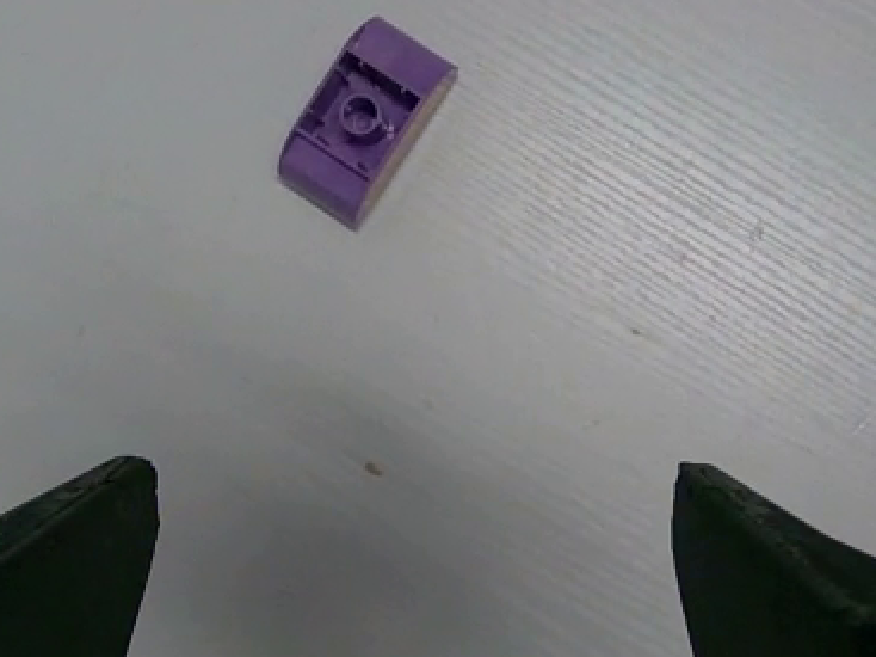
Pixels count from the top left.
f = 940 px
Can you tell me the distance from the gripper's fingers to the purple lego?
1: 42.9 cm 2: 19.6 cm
2
